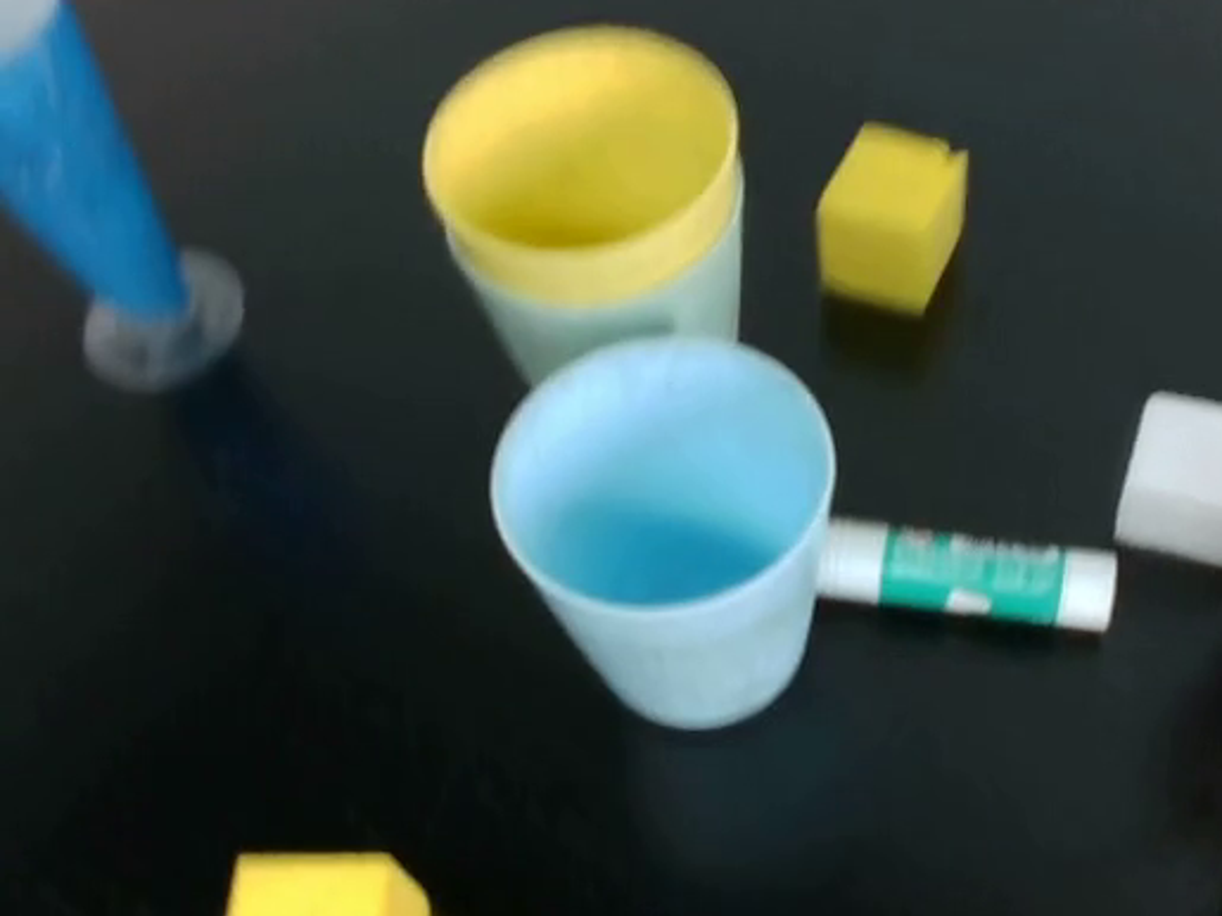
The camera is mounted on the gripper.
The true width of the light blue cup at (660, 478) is 74 mm.
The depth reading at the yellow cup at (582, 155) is 408 mm.
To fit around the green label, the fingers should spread 20 mm.
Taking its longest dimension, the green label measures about 47 mm.
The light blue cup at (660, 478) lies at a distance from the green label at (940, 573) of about 81 mm.
